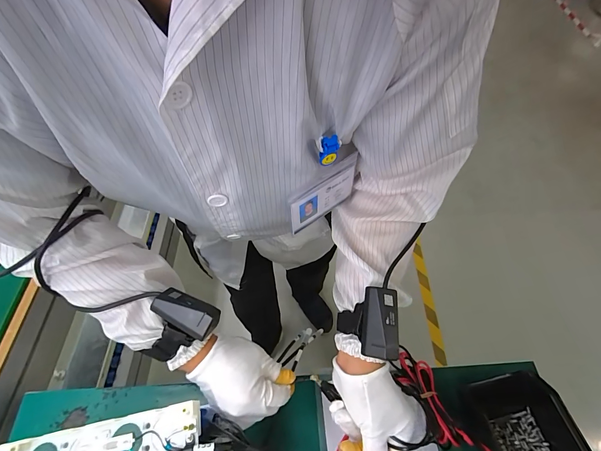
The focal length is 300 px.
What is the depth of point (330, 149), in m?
0.281
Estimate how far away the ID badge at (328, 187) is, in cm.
34.7
